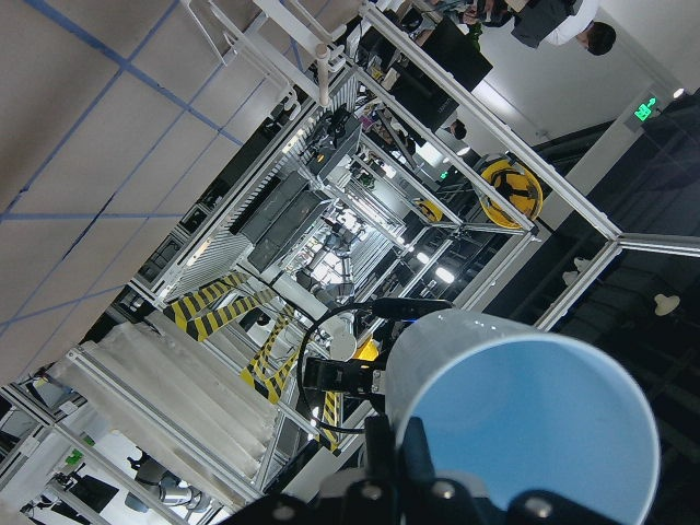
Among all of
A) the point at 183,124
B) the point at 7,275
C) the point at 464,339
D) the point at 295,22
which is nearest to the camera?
the point at 464,339

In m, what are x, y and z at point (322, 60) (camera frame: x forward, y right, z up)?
(0.615, -0.037, 0.247)

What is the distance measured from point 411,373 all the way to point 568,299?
1.330 metres

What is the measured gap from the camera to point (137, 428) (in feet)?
7.211

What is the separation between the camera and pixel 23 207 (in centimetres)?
64.6

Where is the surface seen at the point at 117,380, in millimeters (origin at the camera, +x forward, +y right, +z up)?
(1360, -631, -310)

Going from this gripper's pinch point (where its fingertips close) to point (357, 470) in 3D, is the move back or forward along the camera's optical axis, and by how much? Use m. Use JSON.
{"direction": "back", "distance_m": 0.031}

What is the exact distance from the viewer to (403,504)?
125mm

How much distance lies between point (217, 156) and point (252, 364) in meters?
1.093

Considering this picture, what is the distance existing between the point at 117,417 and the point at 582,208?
2001mm

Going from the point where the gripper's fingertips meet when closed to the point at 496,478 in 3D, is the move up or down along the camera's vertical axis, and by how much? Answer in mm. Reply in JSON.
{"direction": "down", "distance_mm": 26}

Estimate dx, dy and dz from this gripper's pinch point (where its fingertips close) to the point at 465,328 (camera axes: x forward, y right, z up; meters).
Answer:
(0.006, 0.024, 0.036)

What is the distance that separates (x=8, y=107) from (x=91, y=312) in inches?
34.21

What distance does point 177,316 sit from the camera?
1993mm

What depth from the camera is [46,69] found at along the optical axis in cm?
49.9

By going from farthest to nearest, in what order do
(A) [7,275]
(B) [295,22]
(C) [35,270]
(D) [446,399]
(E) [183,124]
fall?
(E) [183,124]
(C) [35,270]
(A) [7,275]
(B) [295,22]
(D) [446,399]

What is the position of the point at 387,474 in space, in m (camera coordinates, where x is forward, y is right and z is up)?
(0.123, 0.008, -0.051)

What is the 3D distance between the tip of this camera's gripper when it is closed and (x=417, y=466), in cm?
3.5

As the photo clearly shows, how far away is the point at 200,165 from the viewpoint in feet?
3.755

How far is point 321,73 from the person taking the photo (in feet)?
2.212

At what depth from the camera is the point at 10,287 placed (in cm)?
77.5

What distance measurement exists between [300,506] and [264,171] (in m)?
1.815

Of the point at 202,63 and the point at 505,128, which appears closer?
the point at 202,63

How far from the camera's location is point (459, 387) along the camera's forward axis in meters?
0.220

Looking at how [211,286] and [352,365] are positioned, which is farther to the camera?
[211,286]

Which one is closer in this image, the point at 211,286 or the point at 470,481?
the point at 470,481

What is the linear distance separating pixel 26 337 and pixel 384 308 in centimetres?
83.2
